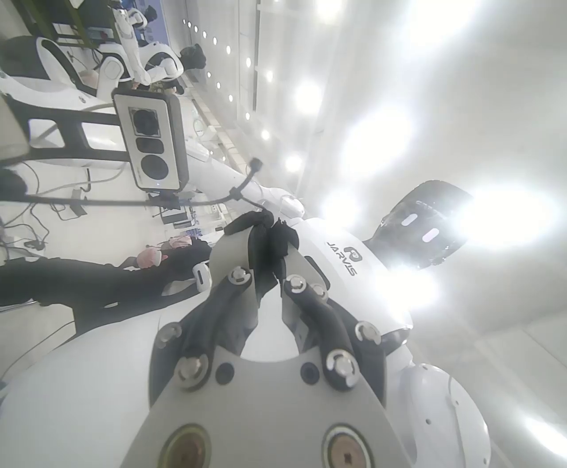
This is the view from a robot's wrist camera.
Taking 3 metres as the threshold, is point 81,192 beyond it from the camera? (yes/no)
No

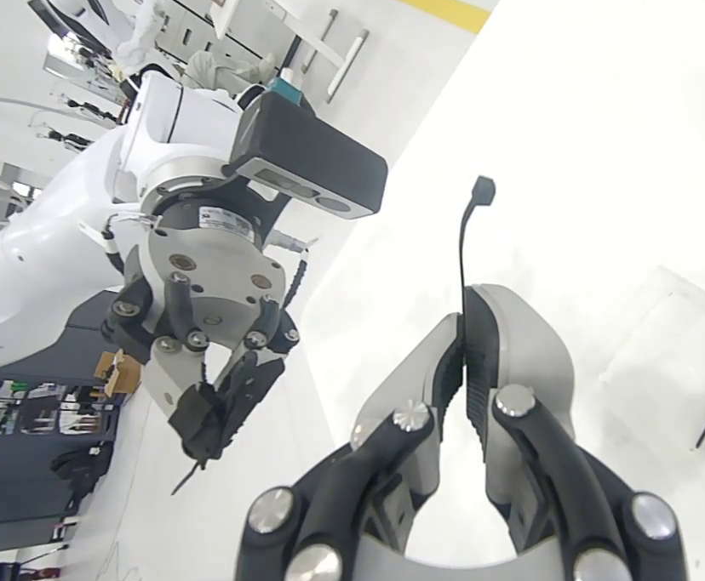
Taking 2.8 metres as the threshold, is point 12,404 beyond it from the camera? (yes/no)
Yes

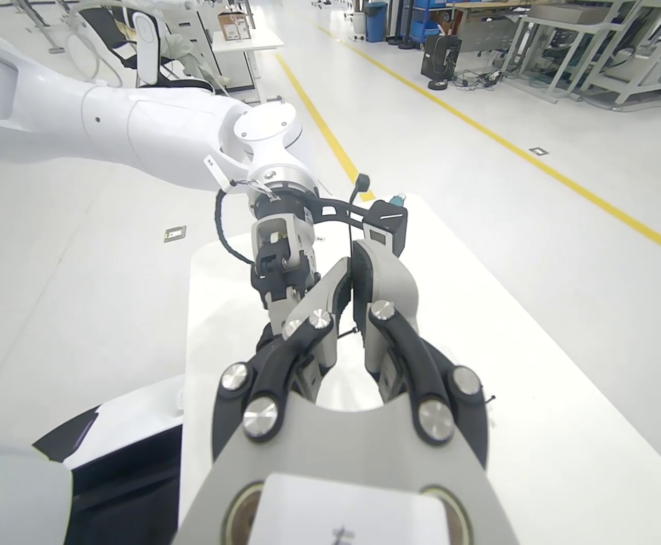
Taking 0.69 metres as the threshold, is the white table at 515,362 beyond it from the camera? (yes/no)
No

